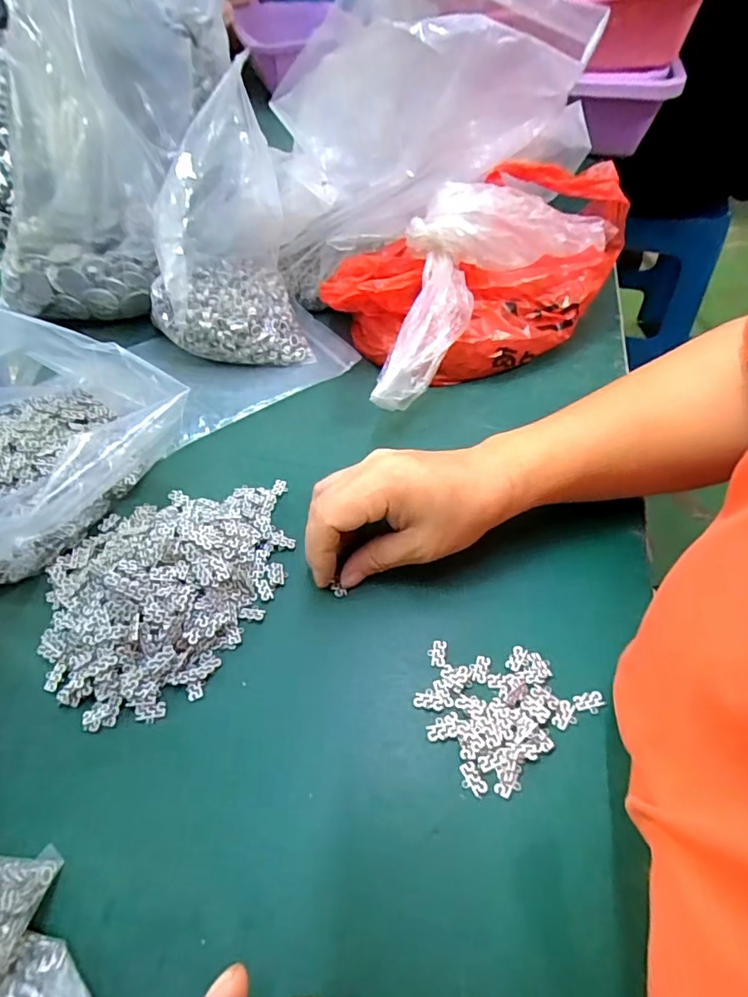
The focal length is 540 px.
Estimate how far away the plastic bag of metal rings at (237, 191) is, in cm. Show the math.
Edges: (239, 55), (302, 362)
True size ≈ 25.2 cm
Size in the image = √((302 − 239)² + (362 − 55)²) = 313 px
Depth = focal length × true size ÷ size in the image = 540 × 25.2 ÷ 313 = 43.5 cm
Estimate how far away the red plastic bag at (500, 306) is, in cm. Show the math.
Edges: (350, 338), (628, 200)
True size ≈ 25.2 cm
Size in the image = √((628 − 350)² + (338 − 200)²) = 310 px
Depth = focal length × true size ÷ size in the image = 540 × 25.2 ÷ 310 = 43.9 cm
